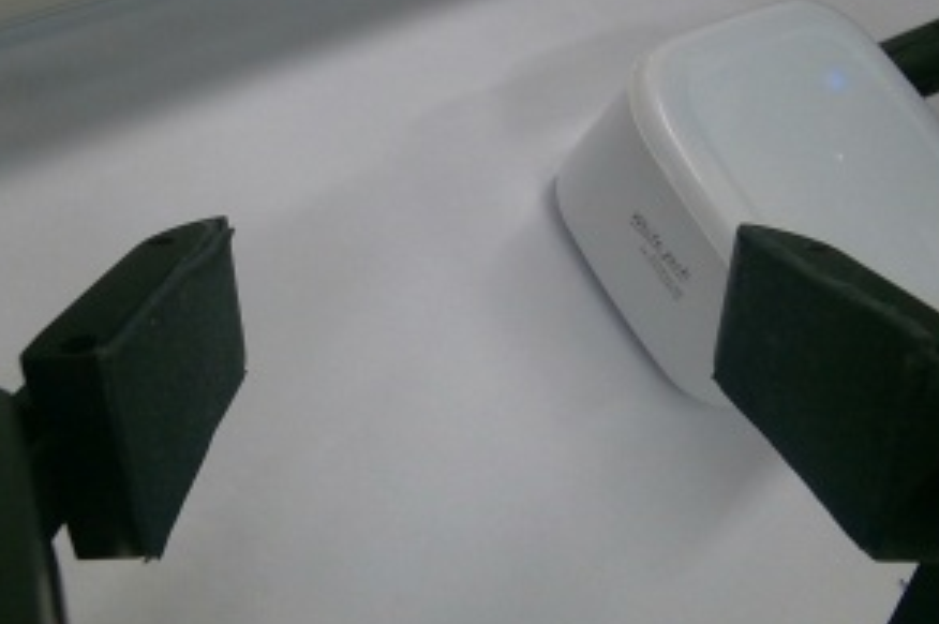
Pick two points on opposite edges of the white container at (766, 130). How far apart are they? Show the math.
Physical size ≈ 12.7 cm
Opposite edges: (618, 307), (921, 100)
Size in pixels = √((921 − 618)² + (307 − 100)²) = 367 px
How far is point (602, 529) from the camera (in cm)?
20.5
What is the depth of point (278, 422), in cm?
18.5
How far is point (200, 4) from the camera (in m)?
0.232
